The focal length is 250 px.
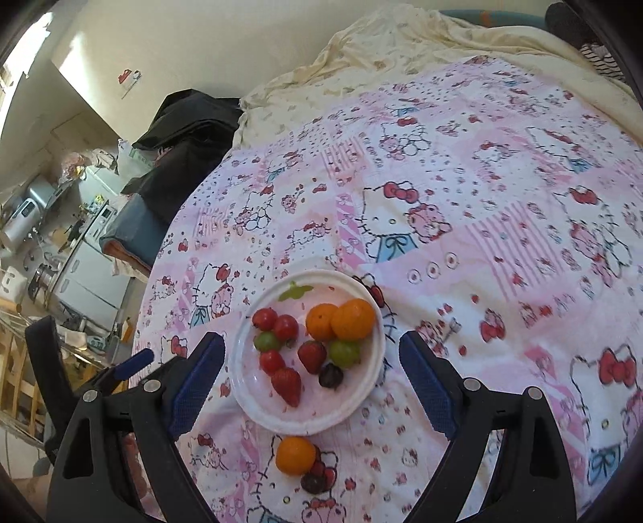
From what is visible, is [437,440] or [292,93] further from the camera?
[292,93]

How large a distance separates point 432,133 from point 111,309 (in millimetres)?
2805

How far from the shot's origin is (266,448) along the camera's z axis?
0.22m

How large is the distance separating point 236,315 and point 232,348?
0.05m

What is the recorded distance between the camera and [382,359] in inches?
8.28

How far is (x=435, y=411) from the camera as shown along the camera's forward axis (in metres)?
0.07

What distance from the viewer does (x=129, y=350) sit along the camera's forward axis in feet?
3.99

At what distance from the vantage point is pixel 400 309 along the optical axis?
237mm

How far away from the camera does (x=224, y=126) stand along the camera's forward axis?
3.147 feet

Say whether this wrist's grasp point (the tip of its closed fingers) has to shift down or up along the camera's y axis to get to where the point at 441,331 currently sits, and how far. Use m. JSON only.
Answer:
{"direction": "down", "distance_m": 0.024}

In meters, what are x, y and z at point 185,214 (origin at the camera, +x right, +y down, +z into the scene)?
(-0.306, -0.129, 0.538)

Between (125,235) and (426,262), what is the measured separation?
625 mm

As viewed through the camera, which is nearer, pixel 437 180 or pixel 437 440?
pixel 437 440

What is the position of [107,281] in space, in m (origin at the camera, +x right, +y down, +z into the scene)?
(-2.126, 0.143, 1.927)

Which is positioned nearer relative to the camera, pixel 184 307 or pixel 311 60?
pixel 184 307

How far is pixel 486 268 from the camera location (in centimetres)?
19.8

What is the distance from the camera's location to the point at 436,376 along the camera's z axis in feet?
0.24

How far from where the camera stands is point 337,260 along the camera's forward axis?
30.2 cm

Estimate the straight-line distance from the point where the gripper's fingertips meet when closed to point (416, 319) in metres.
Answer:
0.14

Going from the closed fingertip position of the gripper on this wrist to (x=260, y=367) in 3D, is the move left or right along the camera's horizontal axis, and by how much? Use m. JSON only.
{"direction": "left", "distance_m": 0.061}

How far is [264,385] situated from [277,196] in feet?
1.13

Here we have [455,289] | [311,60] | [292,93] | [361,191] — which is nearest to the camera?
[455,289]

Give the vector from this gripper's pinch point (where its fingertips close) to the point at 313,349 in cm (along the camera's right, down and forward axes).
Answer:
(0.1, 5.0, 12.4)

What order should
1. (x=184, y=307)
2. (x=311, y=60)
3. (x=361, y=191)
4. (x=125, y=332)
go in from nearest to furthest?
(x=361, y=191) < (x=184, y=307) < (x=311, y=60) < (x=125, y=332)

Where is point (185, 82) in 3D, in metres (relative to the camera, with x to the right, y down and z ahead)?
(-0.760, -1.111, 1.032)

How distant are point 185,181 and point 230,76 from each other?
87.9 centimetres

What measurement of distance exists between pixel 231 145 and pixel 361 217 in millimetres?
954
